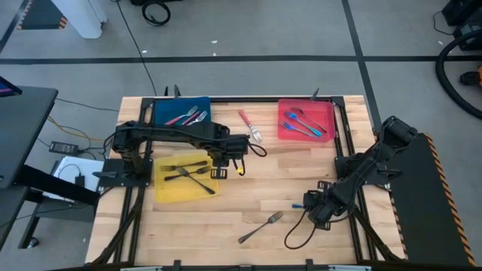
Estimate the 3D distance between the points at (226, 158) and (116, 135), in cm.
33.4
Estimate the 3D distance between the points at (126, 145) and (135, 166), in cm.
25.2
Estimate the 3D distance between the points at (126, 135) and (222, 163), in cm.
31.6
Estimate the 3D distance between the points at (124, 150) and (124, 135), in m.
0.041
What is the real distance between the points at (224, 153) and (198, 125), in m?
0.151
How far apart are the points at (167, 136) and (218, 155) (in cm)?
18.2
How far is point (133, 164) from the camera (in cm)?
86.6
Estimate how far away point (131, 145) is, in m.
0.669
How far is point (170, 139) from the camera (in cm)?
66.9
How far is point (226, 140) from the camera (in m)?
0.702
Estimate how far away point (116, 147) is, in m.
0.681
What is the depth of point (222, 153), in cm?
77.0
